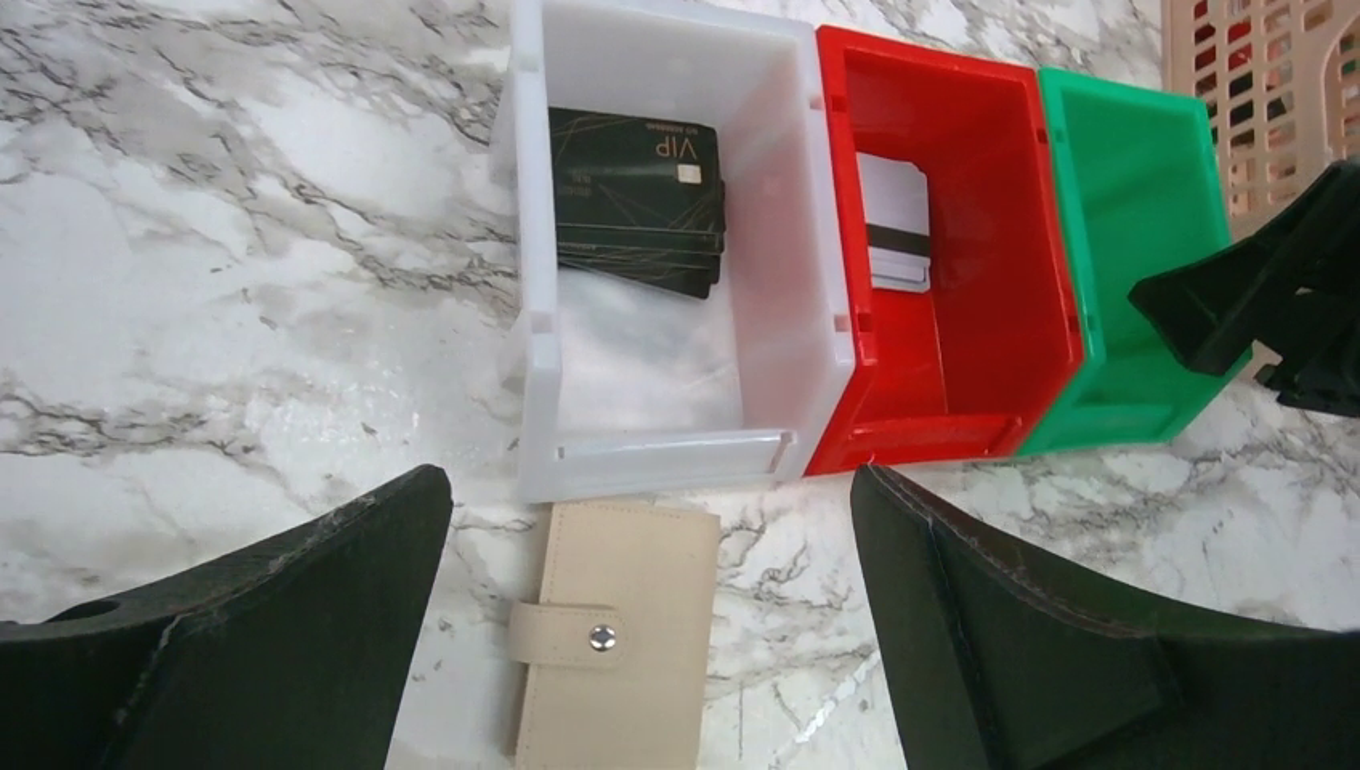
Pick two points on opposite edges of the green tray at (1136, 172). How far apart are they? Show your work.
Physical size ≈ 17.7 cm
Edge pixels: (1131, 442), (1149, 91)
Size in the image = √((1149 − 1131)² + (442 − 91)²) = 351 px
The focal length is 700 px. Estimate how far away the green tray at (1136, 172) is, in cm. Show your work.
Distance = focal length × physical size / size in the image = 700 × 17.7 / 351 = 35.3 cm
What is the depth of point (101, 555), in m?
0.23
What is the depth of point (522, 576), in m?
0.28
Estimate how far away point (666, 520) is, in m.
0.29
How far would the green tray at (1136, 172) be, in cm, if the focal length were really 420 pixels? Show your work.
Distance = focal length × physical size / size in the image = 420 × 17.7 / 351 = 21.2 cm
